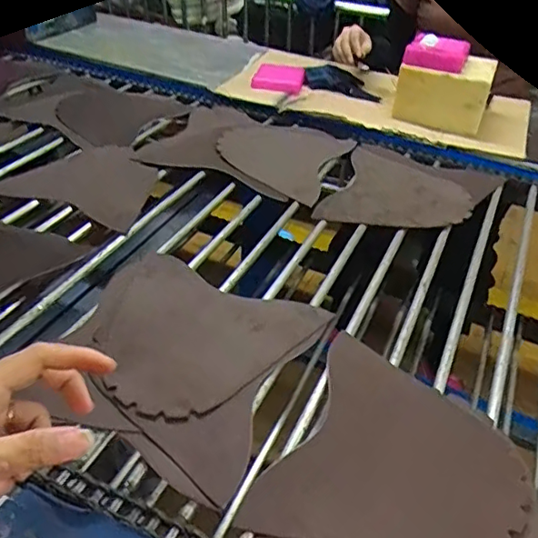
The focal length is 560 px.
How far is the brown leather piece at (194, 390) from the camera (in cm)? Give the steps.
Edges: (300, 303), (190, 498)
Actual span ≈ 24.7 cm
Span in pixels = √((300 - 190)² + (498 - 303)²) = 224 px
Distance = focal length · actual span / span in pixels = 560 · 24.7 / 224 = 61.8 cm
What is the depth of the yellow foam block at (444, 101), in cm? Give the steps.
Edges: (394, 96), (488, 95)
Actual span ≈ 18.7 cm
Span in pixels = √((488 - 394)² + (96 - 95)²) = 94 px
Distance = focal length · actual span / span in pixels = 560 · 18.7 / 94 = 111.4 cm
